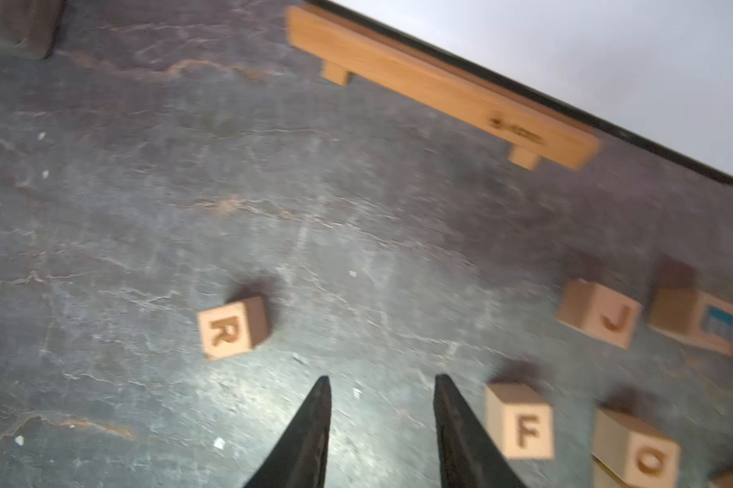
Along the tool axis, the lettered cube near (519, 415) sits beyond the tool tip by 44 mm.
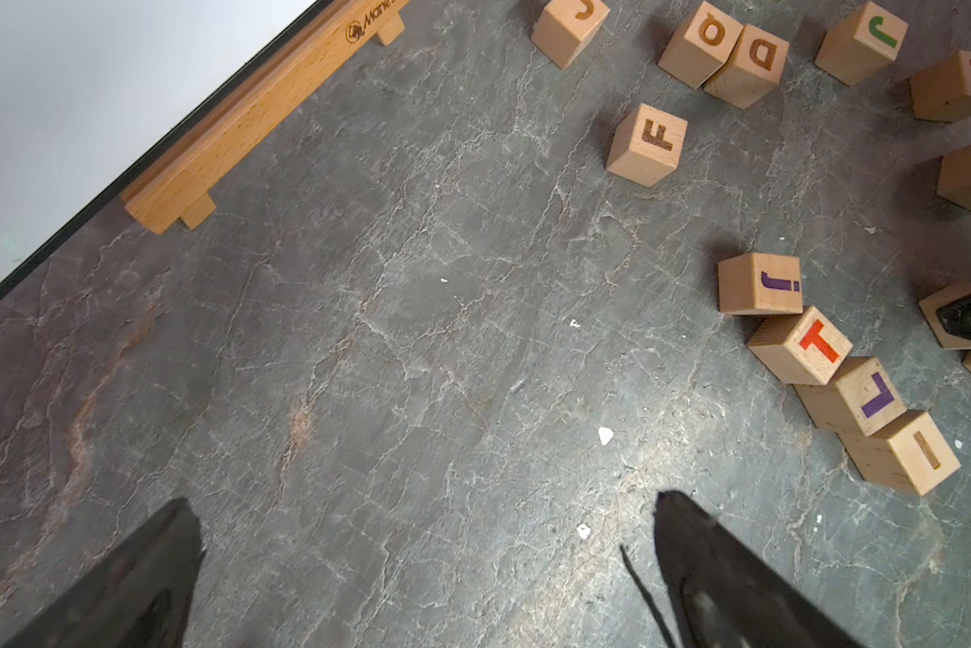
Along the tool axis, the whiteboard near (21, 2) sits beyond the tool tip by 117 mm.
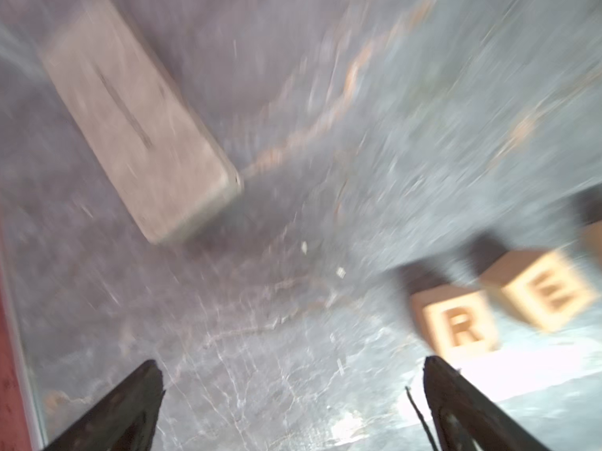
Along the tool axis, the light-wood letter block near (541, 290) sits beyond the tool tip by 45 mm.
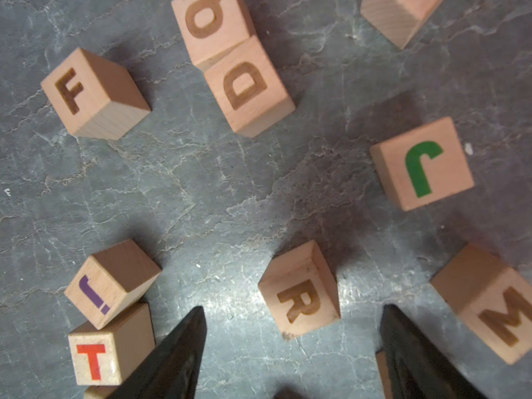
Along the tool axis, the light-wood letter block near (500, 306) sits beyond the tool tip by 8 mm.
